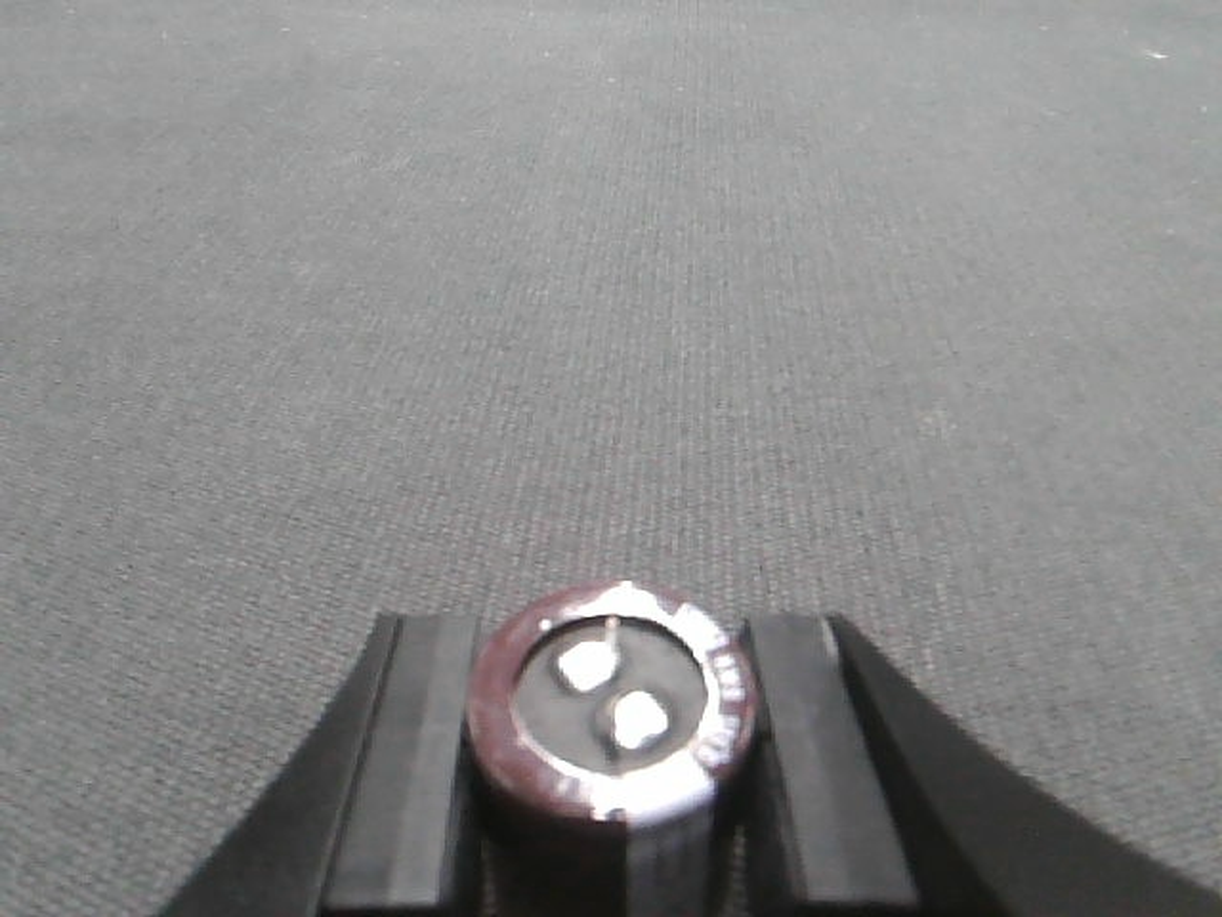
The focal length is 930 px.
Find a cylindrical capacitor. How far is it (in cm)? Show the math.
Position in the image: (613, 696)
Opposite edges: (472, 748), (747, 748)
Size in pixels = 747 − 472 = 275 px
Physical size ≈ 2.4 cm
Distance from the camera = focal length × physical size / size in pixels = 930 × 2.4 / 275 = 8.1 cm
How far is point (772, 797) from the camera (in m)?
0.080
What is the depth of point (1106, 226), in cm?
30.6
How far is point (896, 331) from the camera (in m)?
0.243
